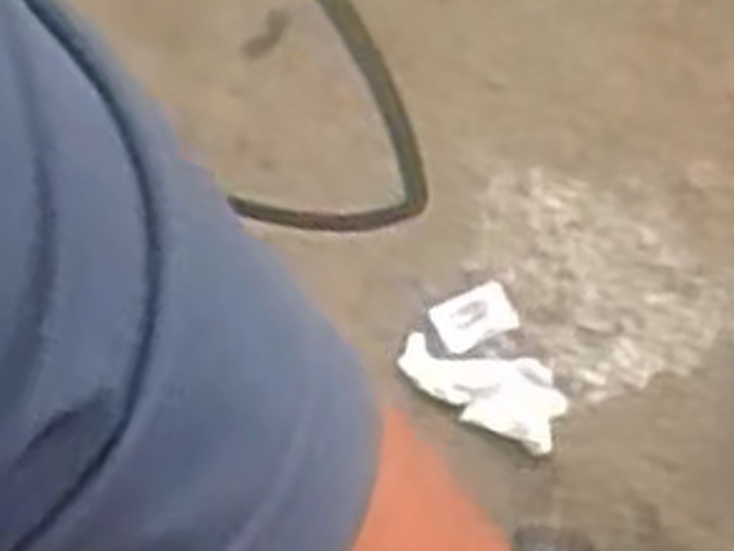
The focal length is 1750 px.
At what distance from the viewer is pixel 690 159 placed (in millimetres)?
1648

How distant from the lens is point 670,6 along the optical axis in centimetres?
170.4

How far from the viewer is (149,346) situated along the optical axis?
0.844 ft

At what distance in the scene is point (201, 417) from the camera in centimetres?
26.3

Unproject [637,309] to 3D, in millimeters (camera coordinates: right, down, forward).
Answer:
(249, 31, 1592)

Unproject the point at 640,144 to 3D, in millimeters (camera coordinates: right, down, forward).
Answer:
(263, -127, 1666)

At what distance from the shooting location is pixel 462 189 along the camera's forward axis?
68.34 inches

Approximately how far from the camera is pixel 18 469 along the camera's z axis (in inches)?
9.78

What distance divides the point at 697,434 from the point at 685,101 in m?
0.34

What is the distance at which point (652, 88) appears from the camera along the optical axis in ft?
5.50

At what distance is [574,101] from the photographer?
1715 mm

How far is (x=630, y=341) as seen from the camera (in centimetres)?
158.1

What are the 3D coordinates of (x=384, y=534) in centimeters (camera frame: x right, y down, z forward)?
(0.3, 4.3, 29.1)

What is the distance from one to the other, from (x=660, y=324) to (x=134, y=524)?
136.6 centimetres
